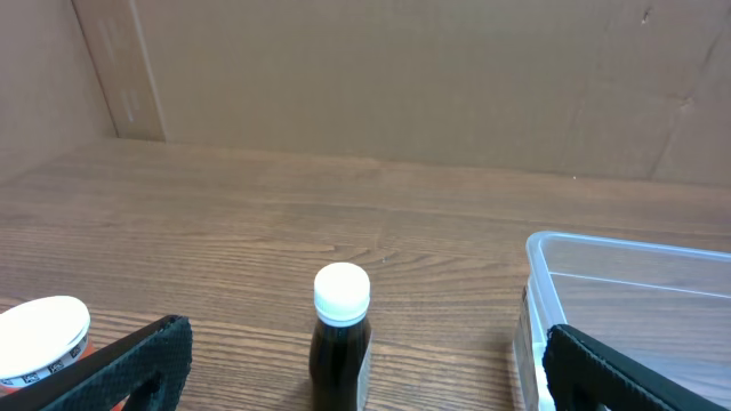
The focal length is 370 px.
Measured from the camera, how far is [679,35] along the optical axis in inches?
18.97

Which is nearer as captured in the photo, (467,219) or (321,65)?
(467,219)

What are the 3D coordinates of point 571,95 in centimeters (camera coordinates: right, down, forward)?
(29.5, -16.1, 53.1)

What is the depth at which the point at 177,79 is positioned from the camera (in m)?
0.578

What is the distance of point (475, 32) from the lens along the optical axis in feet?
1.649

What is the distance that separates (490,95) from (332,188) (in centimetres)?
26.8

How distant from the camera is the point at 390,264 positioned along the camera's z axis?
1.256 feet

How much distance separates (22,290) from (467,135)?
55.8 cm

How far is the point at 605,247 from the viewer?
0.263 meters

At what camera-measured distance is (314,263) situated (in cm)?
37.9

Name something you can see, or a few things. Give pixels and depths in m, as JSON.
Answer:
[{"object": "cardboard wall", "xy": [399, 79], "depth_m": 0.543}]

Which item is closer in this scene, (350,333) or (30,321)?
(30,321)

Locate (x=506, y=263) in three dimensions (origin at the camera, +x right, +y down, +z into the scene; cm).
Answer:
(14.8, 6.0, 39.3)

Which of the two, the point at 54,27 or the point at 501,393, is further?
the point at 54,27

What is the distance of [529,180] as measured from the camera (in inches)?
22.32

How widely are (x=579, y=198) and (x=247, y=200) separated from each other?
46.0 centimetres

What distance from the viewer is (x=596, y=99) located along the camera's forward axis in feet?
1.742

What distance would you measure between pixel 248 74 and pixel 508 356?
0.512m
